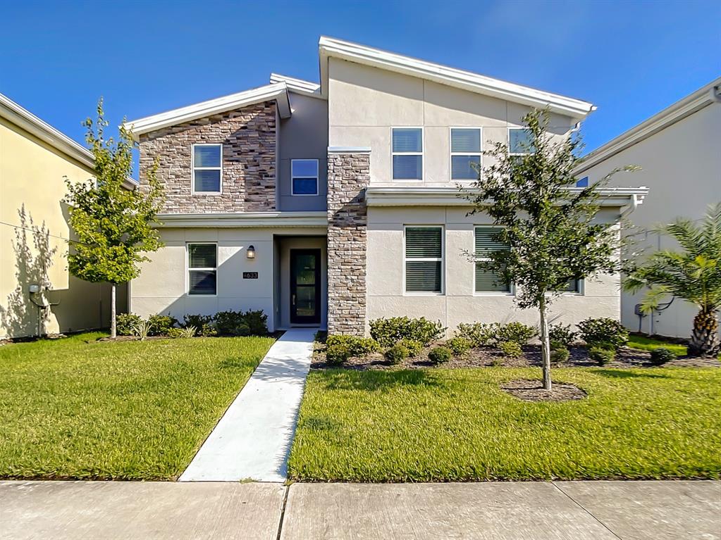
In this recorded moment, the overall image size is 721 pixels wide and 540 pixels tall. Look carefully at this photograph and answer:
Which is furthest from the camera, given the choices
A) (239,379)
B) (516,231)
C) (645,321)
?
(645,321)

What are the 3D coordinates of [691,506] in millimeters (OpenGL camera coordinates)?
(2634, -1887, -3006)

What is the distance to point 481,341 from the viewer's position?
9.18m

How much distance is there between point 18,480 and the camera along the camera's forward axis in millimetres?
3370

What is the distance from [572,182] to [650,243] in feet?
30.3

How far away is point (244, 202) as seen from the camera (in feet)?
39.1

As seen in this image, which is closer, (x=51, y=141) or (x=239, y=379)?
(x=239, y=379)

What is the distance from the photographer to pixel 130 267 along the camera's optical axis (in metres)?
9.95

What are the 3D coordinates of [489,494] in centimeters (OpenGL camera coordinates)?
(108, -189, -316)

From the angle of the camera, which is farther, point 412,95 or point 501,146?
point 412,95

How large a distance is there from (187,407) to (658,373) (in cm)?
785

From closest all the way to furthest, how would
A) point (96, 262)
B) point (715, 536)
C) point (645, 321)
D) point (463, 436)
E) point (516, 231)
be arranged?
point (715, 536) → point (463, 436) → point (516, 231) → point (96, 262) → point (645, 321)

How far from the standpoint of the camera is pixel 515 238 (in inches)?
214

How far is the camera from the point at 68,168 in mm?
11613

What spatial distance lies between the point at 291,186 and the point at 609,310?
10136 millimetres

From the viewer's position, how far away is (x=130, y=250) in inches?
391

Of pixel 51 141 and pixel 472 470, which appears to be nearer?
pixel 472 470

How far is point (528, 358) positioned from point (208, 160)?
1087cm

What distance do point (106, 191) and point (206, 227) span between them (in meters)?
2.59

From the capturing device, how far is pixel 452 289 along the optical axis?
31.3 feet

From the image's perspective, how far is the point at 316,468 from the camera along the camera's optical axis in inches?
137

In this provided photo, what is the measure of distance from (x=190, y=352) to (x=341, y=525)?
6480mm

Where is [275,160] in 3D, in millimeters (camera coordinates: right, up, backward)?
(-2746, 3517, -12105)
